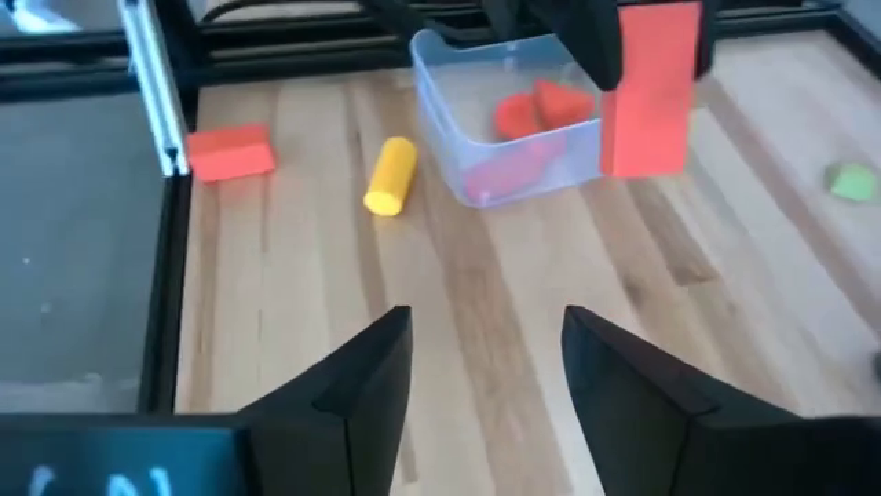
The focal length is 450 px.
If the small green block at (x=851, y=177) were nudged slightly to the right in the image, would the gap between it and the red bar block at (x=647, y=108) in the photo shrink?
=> no
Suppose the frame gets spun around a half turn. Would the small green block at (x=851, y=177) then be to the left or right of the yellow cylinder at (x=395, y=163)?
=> left
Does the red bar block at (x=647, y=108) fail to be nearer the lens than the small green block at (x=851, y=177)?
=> no
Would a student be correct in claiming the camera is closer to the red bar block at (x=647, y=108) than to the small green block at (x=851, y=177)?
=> yes
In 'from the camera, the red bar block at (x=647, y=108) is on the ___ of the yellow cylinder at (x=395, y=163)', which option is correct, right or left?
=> right
